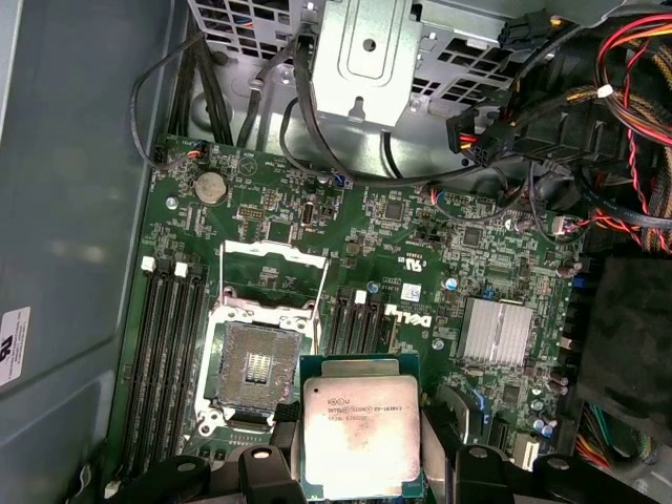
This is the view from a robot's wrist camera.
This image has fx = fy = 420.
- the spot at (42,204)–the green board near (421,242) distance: 216 millimetres
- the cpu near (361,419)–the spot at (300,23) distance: 200 millimetres
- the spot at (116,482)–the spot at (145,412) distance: 45 millimetres
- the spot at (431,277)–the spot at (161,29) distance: 232 millimetres
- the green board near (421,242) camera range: 289 millimetres
